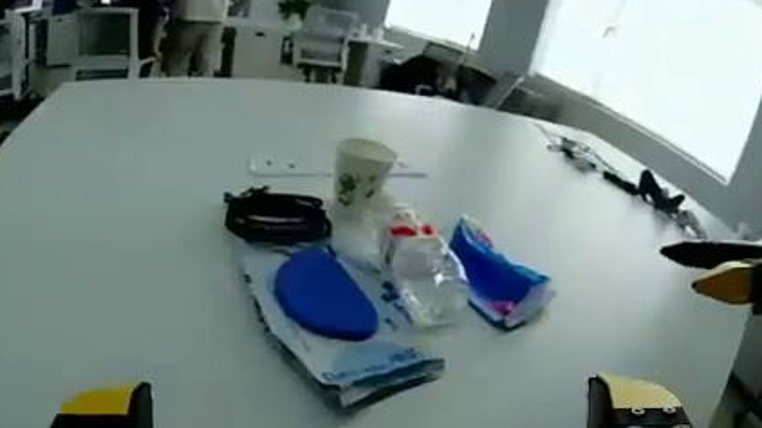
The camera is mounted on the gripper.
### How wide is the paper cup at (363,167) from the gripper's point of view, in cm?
Looks like 5.9 cm.

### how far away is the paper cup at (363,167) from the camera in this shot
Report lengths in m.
0.426 m.

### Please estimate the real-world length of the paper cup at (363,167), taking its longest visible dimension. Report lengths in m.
Around 0.093 m long.

